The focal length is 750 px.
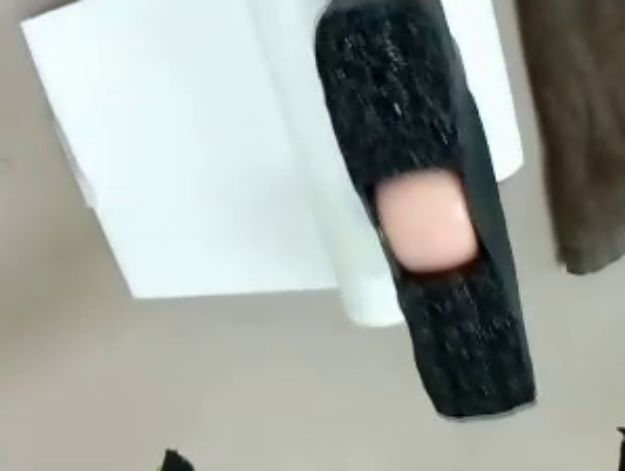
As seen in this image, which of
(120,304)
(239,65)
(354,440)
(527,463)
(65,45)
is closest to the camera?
(239,65)

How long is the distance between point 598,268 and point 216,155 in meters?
0.235

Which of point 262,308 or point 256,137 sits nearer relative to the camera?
point 256,137

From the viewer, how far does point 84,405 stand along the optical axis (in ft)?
0.878

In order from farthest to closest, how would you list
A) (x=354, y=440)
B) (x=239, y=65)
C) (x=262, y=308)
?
1. (x=354, y=440)
2. (x=262, y=308)
3. (x=239, y=65)

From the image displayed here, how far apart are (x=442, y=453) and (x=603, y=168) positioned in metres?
0.166

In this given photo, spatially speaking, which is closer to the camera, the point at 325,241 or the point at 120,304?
the point at 325,241

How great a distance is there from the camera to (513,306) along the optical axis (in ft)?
0.443

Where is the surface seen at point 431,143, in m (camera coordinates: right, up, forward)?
(0.019, 0.015, 0.121)

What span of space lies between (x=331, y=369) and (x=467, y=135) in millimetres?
209

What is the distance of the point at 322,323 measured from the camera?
31.2 cm

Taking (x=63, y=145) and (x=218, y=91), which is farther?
(x=63, y=145)

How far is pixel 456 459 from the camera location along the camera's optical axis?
0.375 metres

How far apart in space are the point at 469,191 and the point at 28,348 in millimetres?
186

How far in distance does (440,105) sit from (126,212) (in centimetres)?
15.3

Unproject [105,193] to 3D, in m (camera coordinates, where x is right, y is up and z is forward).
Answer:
(-0.069, 0.014, 0.246)

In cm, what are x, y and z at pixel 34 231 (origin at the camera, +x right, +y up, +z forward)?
(-9.4, 0.2, 24.5)

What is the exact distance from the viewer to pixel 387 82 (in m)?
0.118

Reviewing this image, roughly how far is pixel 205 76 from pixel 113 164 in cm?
5.1

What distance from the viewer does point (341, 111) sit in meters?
0.121

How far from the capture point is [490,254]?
131 mm

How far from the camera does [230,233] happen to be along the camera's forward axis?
0.233 m

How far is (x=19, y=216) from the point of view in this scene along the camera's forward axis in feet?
0.792
